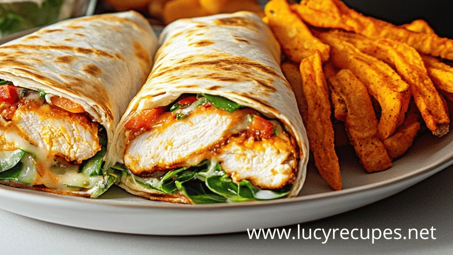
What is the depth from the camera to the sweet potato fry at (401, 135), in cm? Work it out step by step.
Opposite edges: (418, 120), (387, 153)
Actual size across the line of sight ≈ 2.3 cm
Size in the image = √((418 - 387)² + (153 - 120)²) = 45 px
Focal length ≈ 1530 px
Depth = focal length · actual size / size in the image = 1530 · 2.3 / 45 = 78.2 cm
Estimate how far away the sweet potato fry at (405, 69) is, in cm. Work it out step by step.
Opposite edges: (337, 31), (442, 134)
Actual size across the line of sight ≈ 7.6 cm
Size in the image = √((442 - 337)² + (134 - 31)²) = 147 px
Depth = focal length · actual size / size in the image = 1530 · 7.6 / 147 = 79.1 cm
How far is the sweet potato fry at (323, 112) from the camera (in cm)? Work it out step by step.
Opposite edges: (314, 52), (334, 189)
Actual size across the line of sight ≈ 7.0 cm
Size in the image = √((334 - 314)² + (189 - 52)²) = 138 px
Depth = focal length · actual size / size in the image = 1530 · 7.0 / 138 = 77.6 cm
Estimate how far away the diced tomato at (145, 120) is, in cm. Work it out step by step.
Opposite edges: (126, 122), (164, 112)
Actual size across the line of sight ≈ 2.0 cm
Size in the image = √((164 - 126)² + (122 - 112)²) = 39 px
Depth = focal length · actual size / size in the image = 1530 · 2.0 / 39 = 78.5 cm
